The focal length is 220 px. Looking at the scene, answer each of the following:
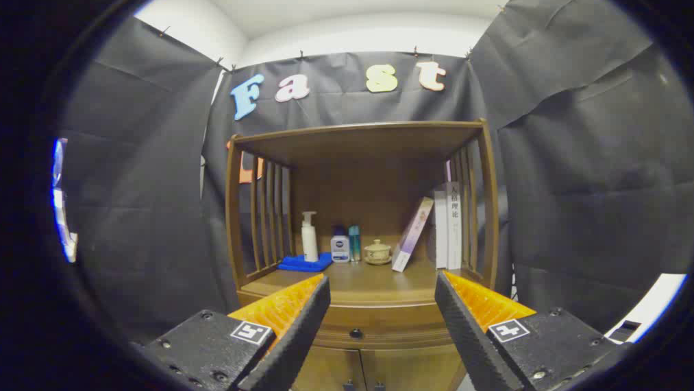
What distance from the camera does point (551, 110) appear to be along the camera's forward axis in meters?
0.509

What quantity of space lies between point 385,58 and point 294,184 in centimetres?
123.2

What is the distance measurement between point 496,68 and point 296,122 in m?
1.262

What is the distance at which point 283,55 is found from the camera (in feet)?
4.759

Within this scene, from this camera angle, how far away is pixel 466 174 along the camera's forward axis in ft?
1.578

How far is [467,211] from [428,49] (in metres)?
1.597

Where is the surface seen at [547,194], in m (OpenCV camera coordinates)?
(0.779, 0.005, 0.601)

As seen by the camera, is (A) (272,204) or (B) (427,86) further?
(B) (427,86)

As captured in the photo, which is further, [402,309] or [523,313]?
[402,309]

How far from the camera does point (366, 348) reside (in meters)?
0.348

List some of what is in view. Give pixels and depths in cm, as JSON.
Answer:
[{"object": "brown wooden cabinet", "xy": [375, 322], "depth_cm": 35.5}, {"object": "blue cloth", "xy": [304, 265], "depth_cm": 60.5}, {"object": "small bottle", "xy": [340, 244], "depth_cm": 69.7}, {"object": "white pump bottle", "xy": [310, 237], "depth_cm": 67.7}, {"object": "lidded ceramic pot", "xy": [377, 252], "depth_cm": 63.7}, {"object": "countertop", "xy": [381, 281], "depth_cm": 49.9}]

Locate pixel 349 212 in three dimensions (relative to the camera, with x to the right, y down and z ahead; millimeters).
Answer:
(6, 67, 741)

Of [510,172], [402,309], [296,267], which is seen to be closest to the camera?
[402,309]

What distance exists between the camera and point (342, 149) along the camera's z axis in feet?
1.832

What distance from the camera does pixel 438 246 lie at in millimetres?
531

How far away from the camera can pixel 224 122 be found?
124.0 cm

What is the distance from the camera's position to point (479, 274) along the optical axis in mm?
402

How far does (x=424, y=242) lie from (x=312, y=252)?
364 millimetres
